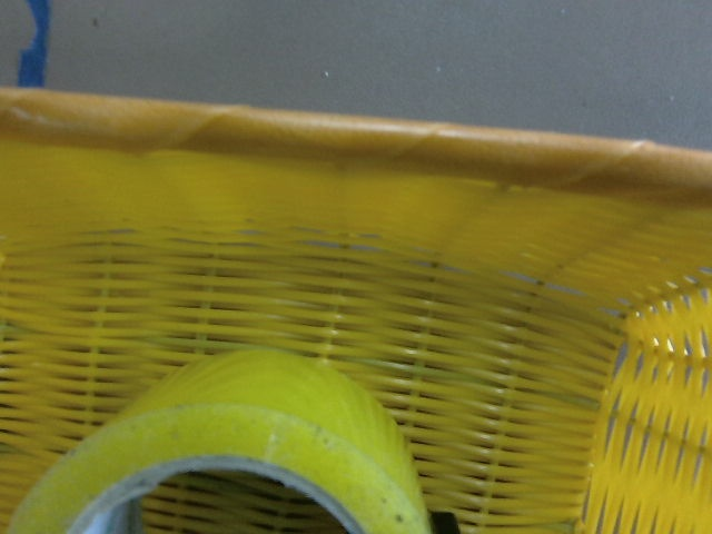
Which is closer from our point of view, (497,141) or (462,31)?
(497,141)

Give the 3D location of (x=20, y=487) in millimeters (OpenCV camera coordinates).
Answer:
(-118, 78, 178)

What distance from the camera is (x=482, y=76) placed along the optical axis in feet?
0.576

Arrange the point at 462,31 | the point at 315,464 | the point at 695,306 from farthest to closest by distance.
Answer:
1. the point at 462,31
2. the point at 695,306
3. the point at 315,464

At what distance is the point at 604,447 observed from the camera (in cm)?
17.0

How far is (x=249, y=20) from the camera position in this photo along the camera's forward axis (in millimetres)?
177

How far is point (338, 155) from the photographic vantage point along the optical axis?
11.2 cm

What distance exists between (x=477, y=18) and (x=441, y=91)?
2.7cm

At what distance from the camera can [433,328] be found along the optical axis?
171 millimetres

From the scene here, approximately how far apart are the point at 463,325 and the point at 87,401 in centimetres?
13.0

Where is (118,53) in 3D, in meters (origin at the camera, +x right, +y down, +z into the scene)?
(-0.083, -0.074, 0.179)

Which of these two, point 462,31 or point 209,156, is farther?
point 462,31

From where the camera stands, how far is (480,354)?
17.1 centimetres

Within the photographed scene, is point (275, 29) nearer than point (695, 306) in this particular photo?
No

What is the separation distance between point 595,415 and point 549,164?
10.2 cm

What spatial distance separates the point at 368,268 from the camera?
0.169 meters

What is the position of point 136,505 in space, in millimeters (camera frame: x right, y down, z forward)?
(-60, 65, 139)

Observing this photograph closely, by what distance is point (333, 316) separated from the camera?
0.171m

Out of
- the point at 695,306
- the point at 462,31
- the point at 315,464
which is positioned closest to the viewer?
the point at 315,464

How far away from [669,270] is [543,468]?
7.7 cm

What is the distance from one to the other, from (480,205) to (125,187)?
0.093 meters

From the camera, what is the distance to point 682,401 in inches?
6.03

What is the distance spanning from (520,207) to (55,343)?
157 mm
